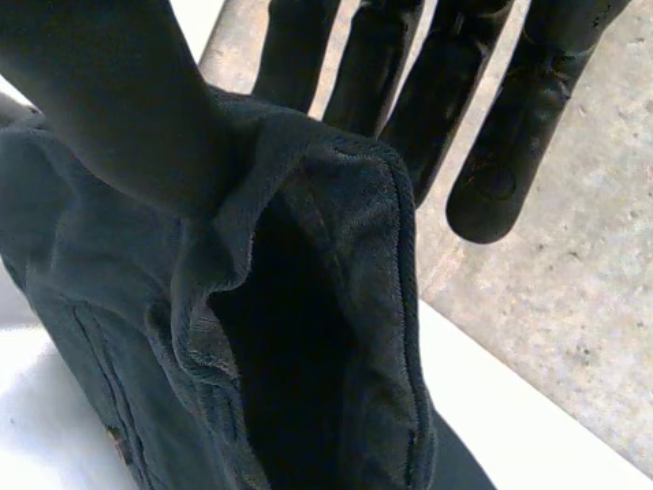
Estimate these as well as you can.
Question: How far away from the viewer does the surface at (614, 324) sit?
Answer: 63.9 cm

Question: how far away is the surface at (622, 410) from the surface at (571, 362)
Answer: 7.4 cm

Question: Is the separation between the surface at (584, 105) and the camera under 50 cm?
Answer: Nope

